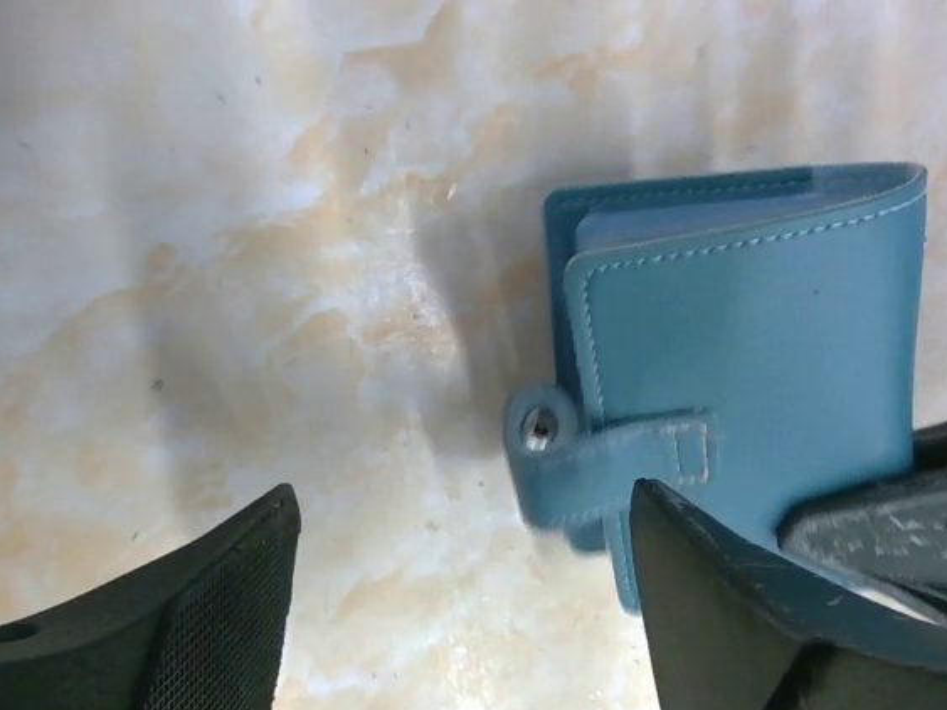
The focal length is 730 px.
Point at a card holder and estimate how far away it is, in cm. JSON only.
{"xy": [737, 278], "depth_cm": 14.5}
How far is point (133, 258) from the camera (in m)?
0.143
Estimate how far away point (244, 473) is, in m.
0.164
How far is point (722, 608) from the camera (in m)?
0.095
